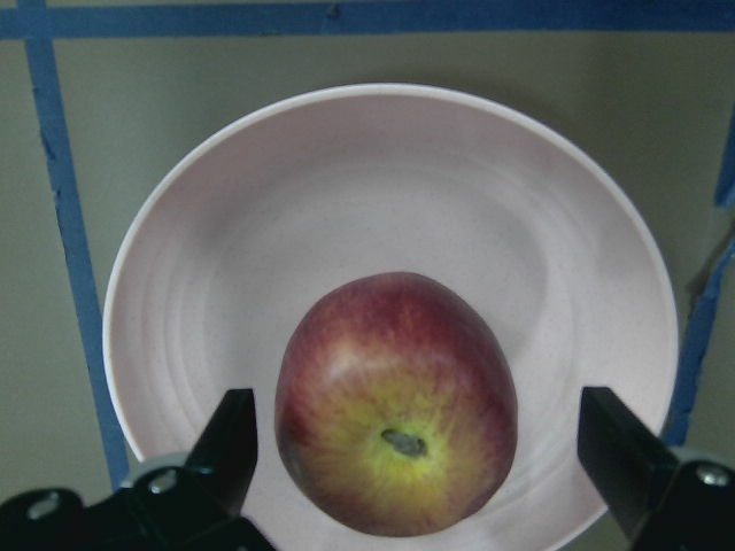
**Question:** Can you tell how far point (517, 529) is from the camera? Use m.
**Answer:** ~0.216 m.

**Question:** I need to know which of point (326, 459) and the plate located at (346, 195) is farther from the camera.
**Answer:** The plate located at (346, 195).

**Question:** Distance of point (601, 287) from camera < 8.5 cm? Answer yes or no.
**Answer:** No.

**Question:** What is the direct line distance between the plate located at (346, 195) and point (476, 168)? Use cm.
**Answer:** ~4.5 cm.

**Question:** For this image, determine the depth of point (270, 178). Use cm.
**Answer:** ~18.0 cm.

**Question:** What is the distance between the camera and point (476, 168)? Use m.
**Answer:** ~0.177 m.

